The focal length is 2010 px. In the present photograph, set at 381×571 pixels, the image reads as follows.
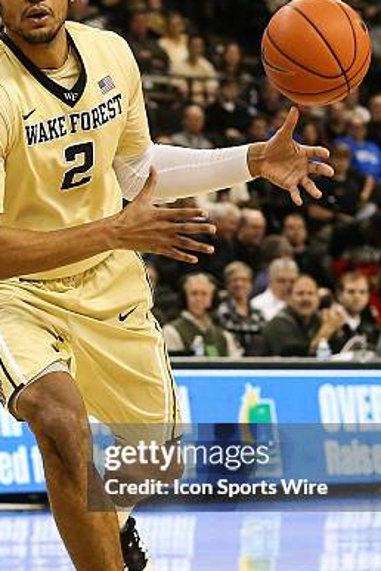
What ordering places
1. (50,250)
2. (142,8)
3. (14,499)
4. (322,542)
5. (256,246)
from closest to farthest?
(50,250) → (322,542) → (14,499) → (256,246) → (142,8)

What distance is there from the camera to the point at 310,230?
1891cm

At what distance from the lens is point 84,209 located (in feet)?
21.0

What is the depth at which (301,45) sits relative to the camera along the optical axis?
23.0 ft

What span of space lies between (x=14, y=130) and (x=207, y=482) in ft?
26.4

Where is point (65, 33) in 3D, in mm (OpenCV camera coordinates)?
(-404, -815, 6504)

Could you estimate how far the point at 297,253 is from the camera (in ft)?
58.3

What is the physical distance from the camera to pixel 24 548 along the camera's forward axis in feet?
35.4

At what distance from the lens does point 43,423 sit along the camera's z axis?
5750mm

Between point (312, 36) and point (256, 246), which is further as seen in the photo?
point (256, 246)

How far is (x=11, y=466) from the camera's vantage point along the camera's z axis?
45.2 ft

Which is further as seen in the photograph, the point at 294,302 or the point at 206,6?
the point at 206,6

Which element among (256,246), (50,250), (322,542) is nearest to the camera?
(50,250)

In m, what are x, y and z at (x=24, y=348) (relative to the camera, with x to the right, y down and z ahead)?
(-0.50, 0.19, 6.01)

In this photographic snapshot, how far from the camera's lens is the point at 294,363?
14.7m

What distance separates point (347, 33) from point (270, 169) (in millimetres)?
689

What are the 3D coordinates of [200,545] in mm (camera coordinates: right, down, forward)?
(54, 1451, 11216)

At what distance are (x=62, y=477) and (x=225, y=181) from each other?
1.41 metres

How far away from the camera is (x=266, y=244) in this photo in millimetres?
16958

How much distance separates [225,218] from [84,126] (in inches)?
433

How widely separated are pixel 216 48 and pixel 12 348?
16601 mm

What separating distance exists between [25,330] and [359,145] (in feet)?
48.1

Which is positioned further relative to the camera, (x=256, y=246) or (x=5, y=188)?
(x=256, y=246)
